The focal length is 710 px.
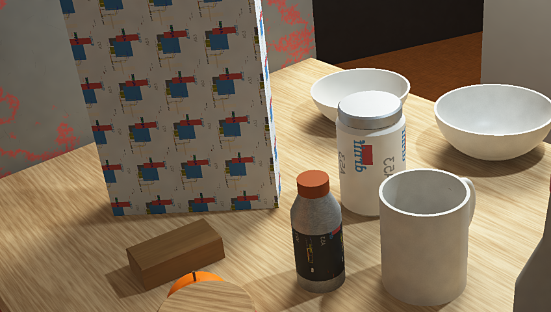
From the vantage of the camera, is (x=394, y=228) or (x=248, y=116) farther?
(x=248, y=116)

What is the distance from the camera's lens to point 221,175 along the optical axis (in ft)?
2.66

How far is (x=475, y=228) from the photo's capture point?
75.5cm

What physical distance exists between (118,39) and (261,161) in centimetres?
20.3

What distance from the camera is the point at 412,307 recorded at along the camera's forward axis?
0.66 metres

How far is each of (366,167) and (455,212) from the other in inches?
6.22

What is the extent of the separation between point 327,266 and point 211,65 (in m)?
0.24

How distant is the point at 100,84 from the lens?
30.05 inches

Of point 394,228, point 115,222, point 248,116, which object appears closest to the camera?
point 394,228

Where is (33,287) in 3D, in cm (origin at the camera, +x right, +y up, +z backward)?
(-25.3, -13.7, -74.3)

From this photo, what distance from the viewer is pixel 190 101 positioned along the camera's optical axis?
76.6 cm

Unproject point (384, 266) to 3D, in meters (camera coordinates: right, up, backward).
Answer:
(0.103, -0.104, -0.671)

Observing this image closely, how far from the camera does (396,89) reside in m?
1.01

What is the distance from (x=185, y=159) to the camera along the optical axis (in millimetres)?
802

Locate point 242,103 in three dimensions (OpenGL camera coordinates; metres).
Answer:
(-0.036, 0.056, -0.763)

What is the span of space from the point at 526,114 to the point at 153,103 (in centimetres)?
47.5

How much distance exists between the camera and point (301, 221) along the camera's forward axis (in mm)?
654

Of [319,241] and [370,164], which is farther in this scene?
[370,164]

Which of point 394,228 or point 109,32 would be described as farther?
point 109,32

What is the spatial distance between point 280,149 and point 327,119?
0.10 metres

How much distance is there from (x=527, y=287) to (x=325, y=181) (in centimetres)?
23.4

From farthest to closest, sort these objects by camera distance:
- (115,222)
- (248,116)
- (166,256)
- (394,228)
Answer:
(115,222) > (248,116) > (166,256) > (394,228)

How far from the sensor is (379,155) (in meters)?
0.75
